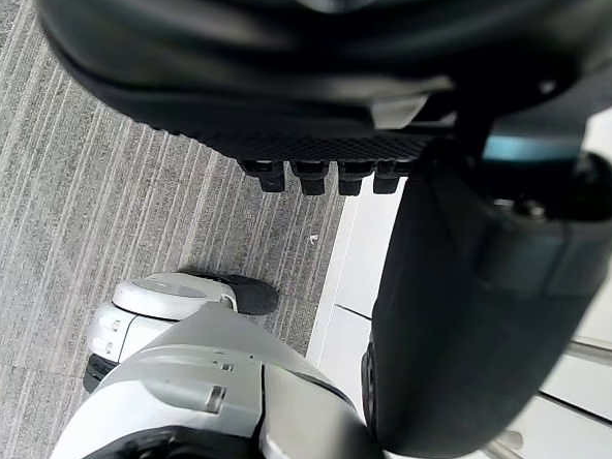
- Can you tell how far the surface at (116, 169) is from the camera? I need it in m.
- 0.575 m, roughly.
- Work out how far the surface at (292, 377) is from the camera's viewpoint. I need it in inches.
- The surface at (292, 377) sits about 3.8 in away.
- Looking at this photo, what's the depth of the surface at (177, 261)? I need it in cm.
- Looks like 58.2 cm.
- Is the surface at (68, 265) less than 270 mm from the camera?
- No.
